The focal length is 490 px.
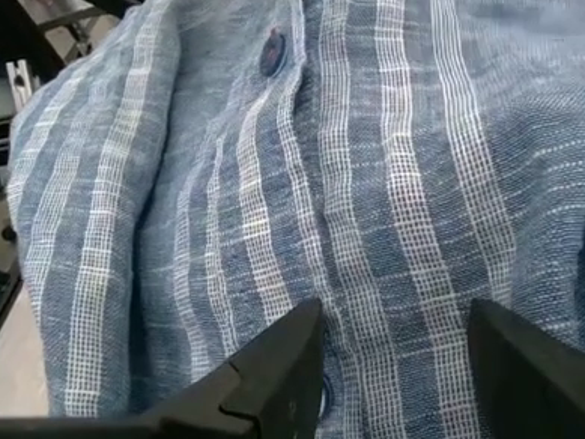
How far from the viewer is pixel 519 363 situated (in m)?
0.076

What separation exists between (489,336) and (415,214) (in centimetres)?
3.6

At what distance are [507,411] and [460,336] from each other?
28 millimetres

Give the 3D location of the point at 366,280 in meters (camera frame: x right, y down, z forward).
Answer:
(0.018, 0.015, 0.116)

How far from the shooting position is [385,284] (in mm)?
115

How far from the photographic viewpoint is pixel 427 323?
0.366 ft

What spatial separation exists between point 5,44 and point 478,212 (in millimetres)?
497

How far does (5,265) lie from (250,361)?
6.458 ft

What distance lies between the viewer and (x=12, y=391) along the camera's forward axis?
1.209ft

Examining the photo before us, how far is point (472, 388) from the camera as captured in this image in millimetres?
104

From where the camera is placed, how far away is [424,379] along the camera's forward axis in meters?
0.109

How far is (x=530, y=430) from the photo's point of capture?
0.074 metres

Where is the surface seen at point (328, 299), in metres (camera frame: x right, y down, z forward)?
(0.009, 0.020, 0.118)

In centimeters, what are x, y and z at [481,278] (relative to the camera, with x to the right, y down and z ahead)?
(4.4, 1.4, 11.0)

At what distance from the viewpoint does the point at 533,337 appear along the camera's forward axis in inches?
3.12

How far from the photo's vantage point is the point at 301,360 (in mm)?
81
